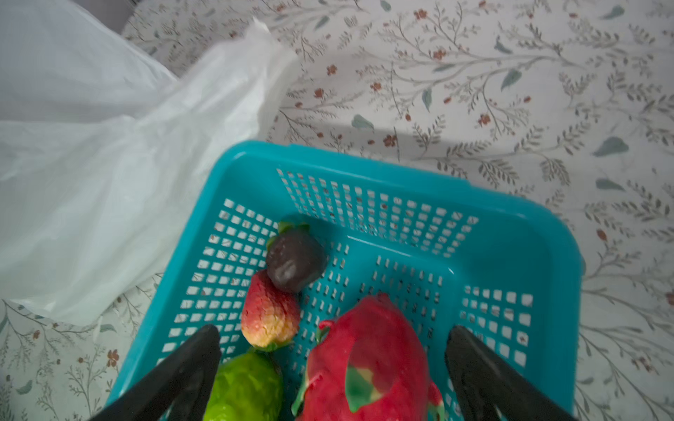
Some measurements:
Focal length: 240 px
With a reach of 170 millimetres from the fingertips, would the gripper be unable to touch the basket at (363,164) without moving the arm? no
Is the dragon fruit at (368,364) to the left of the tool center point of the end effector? no
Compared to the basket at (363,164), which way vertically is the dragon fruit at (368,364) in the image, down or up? down
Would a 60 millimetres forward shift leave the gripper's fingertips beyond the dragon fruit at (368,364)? yes
